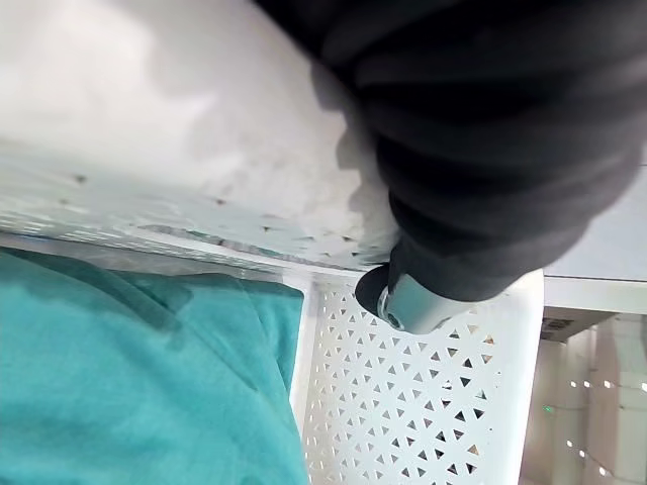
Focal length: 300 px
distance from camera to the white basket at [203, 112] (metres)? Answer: 0.044 metres or so.
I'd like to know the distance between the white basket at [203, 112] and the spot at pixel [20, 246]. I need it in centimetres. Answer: Straight line: 11.5 centimetres.
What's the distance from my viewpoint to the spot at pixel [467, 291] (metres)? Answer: Around 0.072 metres.
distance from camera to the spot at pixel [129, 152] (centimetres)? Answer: About 4.5 centimetres from the camera.
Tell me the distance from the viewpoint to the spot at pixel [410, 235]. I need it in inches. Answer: Depth: 2.5 inches.
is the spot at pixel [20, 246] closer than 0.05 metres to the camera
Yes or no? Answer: No.
